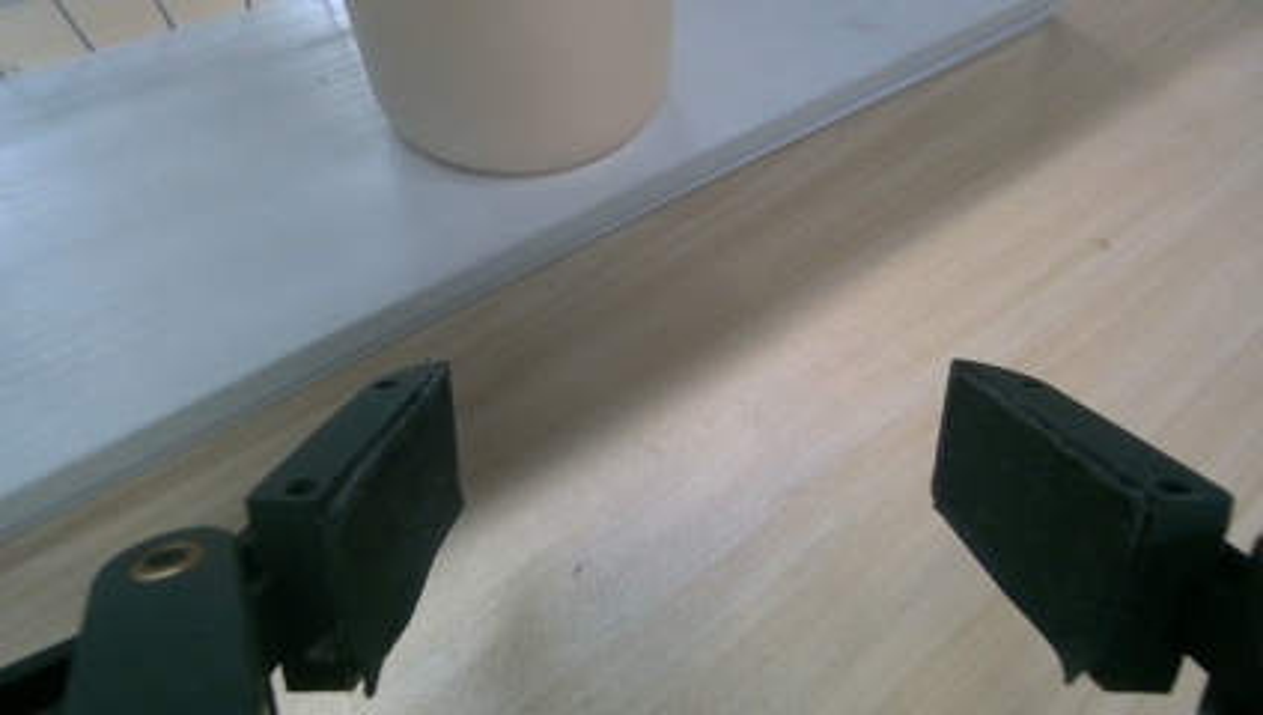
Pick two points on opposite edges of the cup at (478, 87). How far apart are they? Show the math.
True span: about 8.0 cm
Endpoints: (373, 87), (665, 87)
Span in pixels = 665 - 373 = 292 px
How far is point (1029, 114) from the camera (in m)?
0.224
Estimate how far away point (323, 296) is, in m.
0.152
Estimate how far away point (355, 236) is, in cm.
16.3
